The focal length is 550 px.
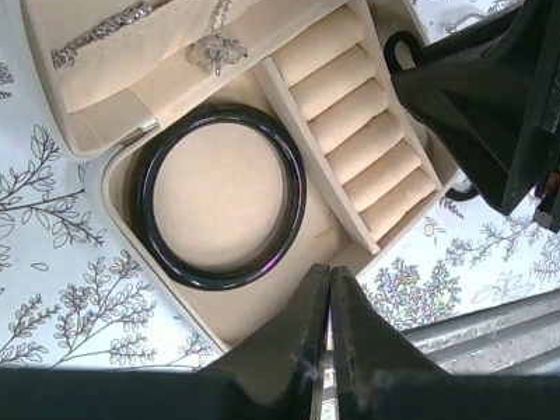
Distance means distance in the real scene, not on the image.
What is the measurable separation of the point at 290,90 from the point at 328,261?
0.280ft

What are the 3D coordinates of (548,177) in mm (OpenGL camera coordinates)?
(94, 12, -181)

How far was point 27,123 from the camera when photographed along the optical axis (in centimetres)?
19.5

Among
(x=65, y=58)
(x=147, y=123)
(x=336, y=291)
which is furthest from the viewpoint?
(x=147, y=123)

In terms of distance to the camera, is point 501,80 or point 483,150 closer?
point 501,80

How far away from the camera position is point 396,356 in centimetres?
8.4

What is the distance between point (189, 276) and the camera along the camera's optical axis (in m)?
0.22

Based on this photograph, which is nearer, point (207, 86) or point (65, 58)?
point (65, 58)

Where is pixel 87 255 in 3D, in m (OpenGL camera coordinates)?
(-0.071, -0.017, -0.212)

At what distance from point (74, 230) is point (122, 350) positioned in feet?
0.17

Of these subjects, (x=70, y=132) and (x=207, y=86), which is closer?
(x=70, y=132)

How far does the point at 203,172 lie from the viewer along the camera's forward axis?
0.739 feet

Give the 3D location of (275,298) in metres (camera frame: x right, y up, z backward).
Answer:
(-0.002, -0.040, -0.248)

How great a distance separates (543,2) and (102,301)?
0.18 m

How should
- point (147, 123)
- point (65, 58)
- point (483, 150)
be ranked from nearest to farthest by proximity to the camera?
point (65, 58) < point (147, 123) < point (483, 150)

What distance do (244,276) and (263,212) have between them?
0.03m

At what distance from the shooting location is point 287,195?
24.5 centimetres

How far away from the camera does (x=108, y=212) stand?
0.21 meters

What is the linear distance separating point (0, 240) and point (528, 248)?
11.88 inches

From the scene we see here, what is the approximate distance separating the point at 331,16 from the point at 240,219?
9.3 centimetres

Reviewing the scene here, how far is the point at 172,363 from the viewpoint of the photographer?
23.5cm

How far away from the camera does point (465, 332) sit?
0.33 meters

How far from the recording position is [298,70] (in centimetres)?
21.8
